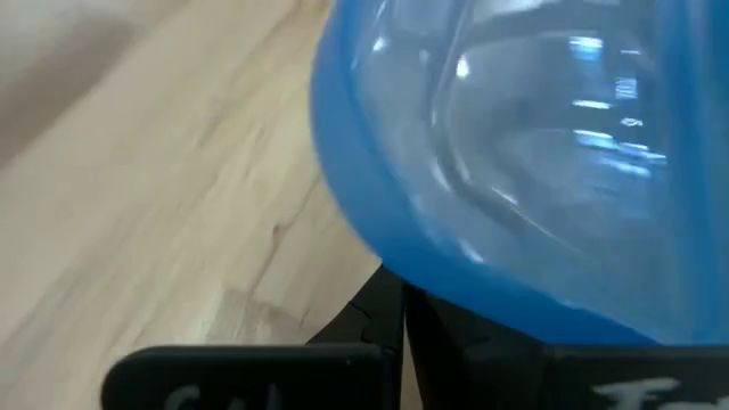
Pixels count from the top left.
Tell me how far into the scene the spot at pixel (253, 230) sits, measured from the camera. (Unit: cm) It's about 13 centimetres away.
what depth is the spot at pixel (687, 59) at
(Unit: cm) Maybe 17 centimetres.
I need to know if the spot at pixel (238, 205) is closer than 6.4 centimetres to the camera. No
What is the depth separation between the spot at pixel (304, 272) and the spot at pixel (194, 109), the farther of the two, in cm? I'd say 3 centimetres.
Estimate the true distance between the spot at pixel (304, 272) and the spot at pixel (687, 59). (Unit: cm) I'd say 20 centimetres.
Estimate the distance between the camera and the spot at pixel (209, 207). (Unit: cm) It's about 13 centimetres away.
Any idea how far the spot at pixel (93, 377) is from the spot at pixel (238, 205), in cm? They're about 7 centimetres apart.
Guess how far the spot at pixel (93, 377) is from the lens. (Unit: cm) It's 10 centimetres away.
